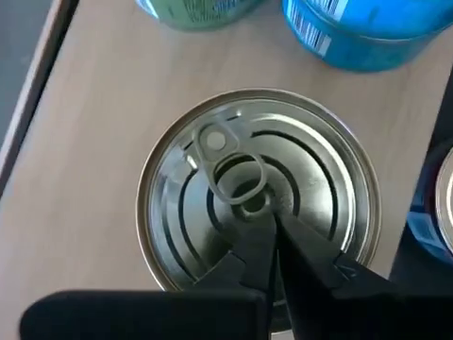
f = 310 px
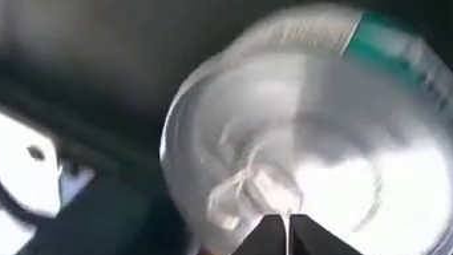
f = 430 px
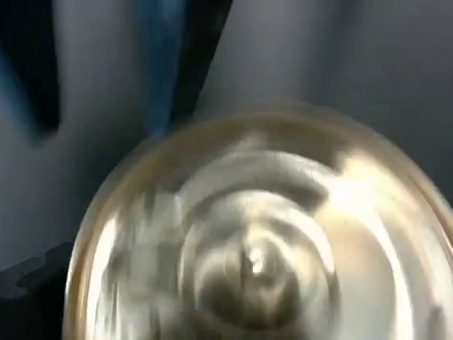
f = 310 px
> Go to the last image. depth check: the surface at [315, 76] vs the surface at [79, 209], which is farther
surface at [315, 76]
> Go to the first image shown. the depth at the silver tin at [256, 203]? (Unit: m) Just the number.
0.123
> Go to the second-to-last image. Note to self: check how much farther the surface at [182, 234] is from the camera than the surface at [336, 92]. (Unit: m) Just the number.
0.070
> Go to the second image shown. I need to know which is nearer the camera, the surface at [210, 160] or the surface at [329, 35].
surface at [329, 35]
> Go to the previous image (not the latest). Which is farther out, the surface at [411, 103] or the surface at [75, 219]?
surface at [75, 219]
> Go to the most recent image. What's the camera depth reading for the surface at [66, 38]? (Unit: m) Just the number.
0.163
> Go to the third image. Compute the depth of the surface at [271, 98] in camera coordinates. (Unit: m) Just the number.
0.140
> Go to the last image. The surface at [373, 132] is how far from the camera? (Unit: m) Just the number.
0.127
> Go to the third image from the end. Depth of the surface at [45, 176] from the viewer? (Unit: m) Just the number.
0.161
